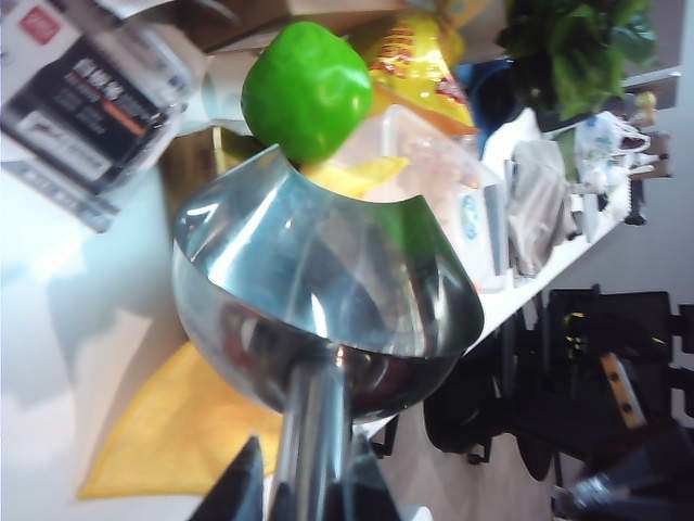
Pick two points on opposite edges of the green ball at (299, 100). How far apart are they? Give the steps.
Actual span: about 7.8 cm
Opposite edges: (263, 143), (348, 44)
Apparent span = sqrt((348 - 263)^2 + (143 - 44)^2) = 130 px
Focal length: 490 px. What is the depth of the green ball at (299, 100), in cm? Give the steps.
Distance from the camera = focal length * actual span / apparent span = 490 * 7.8 / 130 = 29.4 cm
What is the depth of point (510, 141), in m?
1.013
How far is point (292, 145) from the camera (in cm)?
30.0
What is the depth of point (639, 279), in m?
3.140
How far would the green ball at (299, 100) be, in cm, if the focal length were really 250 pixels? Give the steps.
Distance from the camera = focal length * actual span / apparent span = 250 * 7.8 / 130 = 15.0 cm
